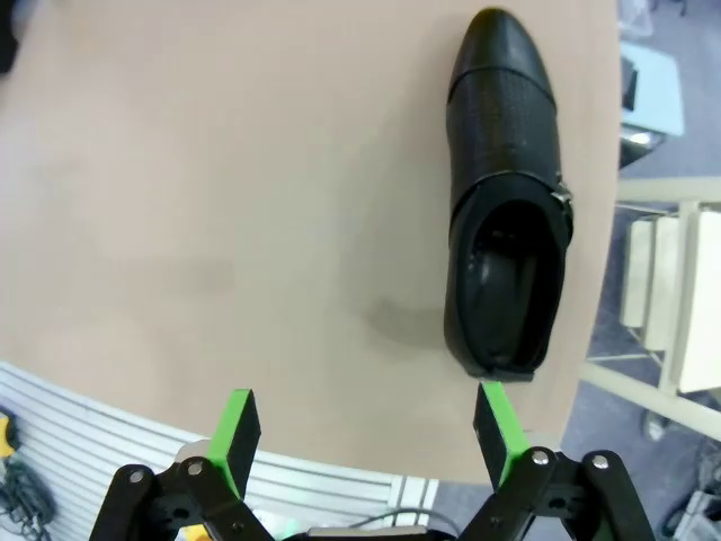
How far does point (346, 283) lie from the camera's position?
319 mm

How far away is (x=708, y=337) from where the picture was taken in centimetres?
50.8

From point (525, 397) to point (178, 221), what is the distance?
330 millimetres

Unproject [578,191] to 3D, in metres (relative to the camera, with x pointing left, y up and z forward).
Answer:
(-0.176, 0.071, 0.295)

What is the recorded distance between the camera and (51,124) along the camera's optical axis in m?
0.321

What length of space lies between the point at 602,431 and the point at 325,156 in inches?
56.60

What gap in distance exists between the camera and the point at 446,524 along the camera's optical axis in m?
0.489

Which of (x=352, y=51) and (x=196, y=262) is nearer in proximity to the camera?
(x=352, y=51)

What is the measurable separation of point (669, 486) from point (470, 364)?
181.8 cm

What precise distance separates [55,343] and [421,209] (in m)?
0.398

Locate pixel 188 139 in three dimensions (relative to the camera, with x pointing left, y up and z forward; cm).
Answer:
(14.6, 11.8, 31.3)

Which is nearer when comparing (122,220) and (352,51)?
(352,51)

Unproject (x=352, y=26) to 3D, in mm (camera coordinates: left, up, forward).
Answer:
(7, 206, 292)

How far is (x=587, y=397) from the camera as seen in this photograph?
4.002ft

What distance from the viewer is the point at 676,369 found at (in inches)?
21.03

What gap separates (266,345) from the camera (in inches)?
13.01

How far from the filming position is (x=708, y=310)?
505mm

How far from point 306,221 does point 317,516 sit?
1.370 feet

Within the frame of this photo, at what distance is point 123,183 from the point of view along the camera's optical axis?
0.322 meters

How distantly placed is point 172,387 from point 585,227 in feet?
1.271
